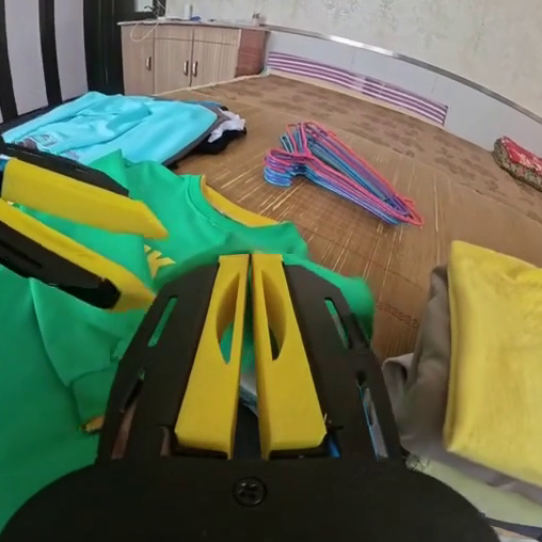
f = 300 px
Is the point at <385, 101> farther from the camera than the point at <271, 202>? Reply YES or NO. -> YES
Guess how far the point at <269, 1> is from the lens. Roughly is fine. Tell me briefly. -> About 1.7 meters from the camera.
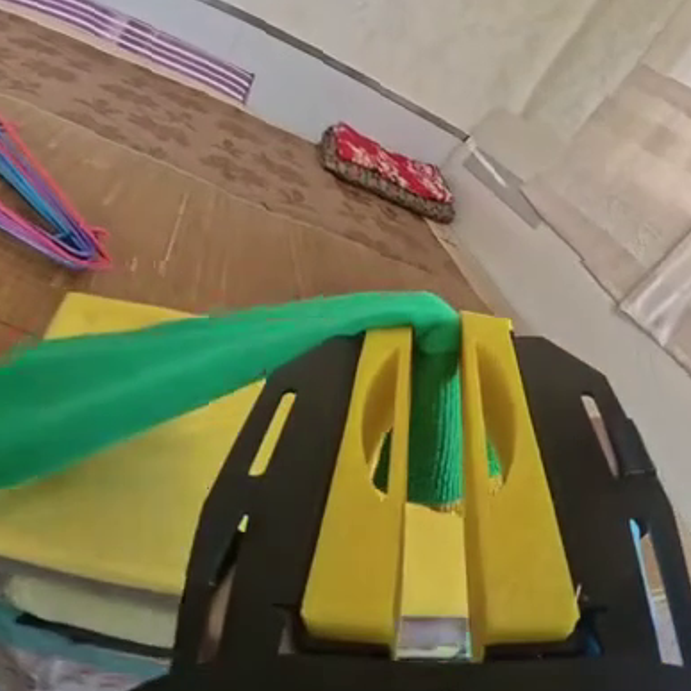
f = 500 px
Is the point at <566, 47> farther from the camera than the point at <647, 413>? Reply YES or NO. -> YES
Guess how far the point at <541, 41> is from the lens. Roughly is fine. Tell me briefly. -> About 2.1 meters from the camera.
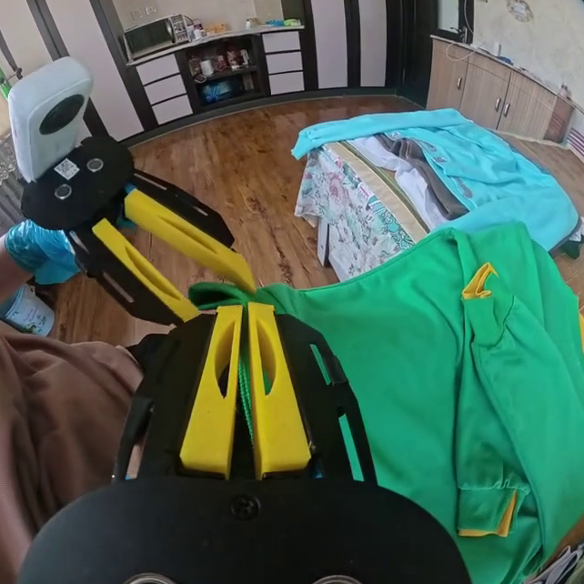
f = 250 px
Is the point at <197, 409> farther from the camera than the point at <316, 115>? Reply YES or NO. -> NO
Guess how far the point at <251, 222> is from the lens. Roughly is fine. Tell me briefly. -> About 1.4 meters from the camera.
